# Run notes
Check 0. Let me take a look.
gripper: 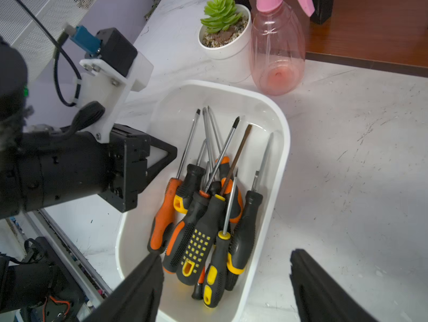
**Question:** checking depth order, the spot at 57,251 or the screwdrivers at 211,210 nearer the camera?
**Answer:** The screwdrivers at 211,210.

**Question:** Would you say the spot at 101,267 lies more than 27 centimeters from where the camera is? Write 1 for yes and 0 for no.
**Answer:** 1

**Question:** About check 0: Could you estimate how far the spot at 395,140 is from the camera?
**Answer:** 21.7 centimeters.

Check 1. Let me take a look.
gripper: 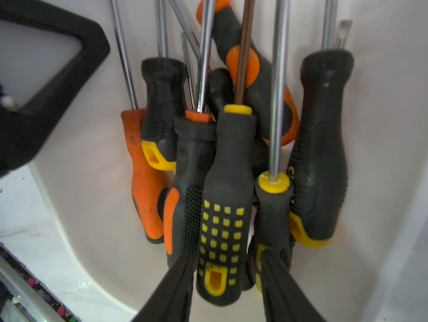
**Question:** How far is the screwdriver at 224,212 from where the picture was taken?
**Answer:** 8.4 centimeters.

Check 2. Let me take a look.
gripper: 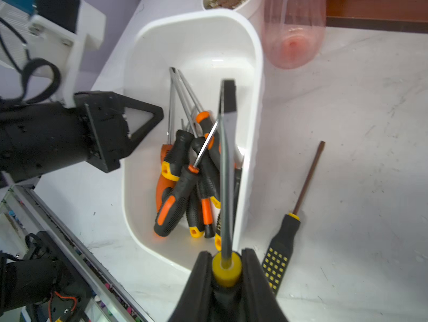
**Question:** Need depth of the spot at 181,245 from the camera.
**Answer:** 22.7 centimeters.

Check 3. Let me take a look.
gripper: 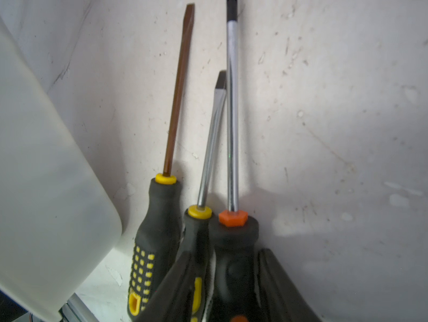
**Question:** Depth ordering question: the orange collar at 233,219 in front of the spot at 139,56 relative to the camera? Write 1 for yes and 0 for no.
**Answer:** 1

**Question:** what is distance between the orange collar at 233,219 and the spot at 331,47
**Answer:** 7.9 centimeters.

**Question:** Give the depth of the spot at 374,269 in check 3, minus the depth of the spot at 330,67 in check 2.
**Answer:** -18.0 centimeters.

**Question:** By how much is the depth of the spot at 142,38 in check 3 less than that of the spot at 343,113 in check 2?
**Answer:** 9.4 centimeters.

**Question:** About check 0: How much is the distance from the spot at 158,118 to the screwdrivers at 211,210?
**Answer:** 13.3 centimeters.

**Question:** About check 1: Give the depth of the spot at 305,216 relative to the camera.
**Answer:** 8.9 centimeters.

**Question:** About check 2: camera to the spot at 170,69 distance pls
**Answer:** 25.0 centimeters.

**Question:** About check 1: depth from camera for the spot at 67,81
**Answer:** 8.7 centimeters.

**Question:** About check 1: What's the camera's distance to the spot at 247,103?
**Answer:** 9.5 centimeters.

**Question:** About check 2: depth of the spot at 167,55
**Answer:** 23.3 centimeters.

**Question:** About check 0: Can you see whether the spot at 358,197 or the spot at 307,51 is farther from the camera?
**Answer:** The spot at 307,51.

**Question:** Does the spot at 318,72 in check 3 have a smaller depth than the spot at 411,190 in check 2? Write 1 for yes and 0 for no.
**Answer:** 1

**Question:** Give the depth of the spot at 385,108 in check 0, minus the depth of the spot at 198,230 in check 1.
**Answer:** 13.4 centimeters.

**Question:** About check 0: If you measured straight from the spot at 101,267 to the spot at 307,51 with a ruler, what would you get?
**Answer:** 50.2 centimeters.

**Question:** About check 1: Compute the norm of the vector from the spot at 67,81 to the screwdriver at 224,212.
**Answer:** 9.2 centimeters.

